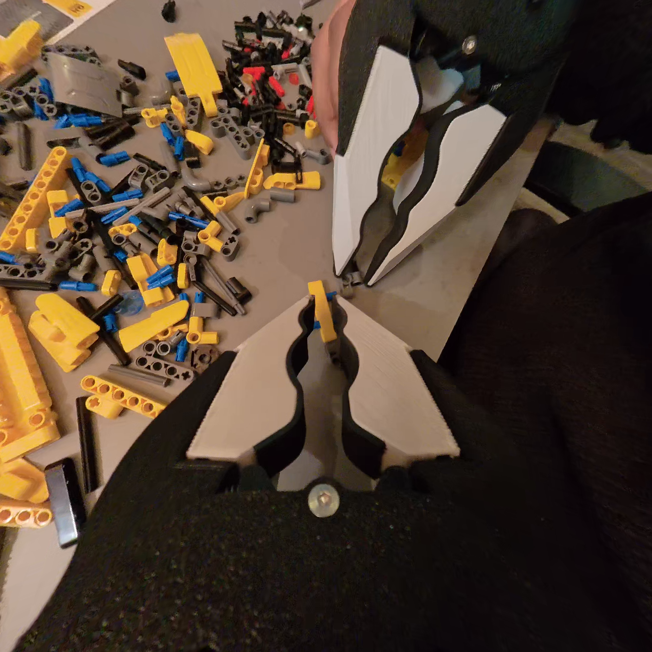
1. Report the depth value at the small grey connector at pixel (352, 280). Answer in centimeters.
The depth is 17.7 centimeters.
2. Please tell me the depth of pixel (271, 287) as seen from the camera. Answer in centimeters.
17.4 centimeters from the camera.
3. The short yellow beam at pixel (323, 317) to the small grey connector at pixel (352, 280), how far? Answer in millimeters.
Looks like 32 millimeters.
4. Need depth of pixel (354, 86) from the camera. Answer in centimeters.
11.6 centimeters, roughly.
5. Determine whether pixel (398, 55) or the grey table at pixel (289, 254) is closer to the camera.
Pixel (398, 55), I think.
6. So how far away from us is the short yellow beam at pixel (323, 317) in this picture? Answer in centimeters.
Its depth is about 16.9 centimeters.
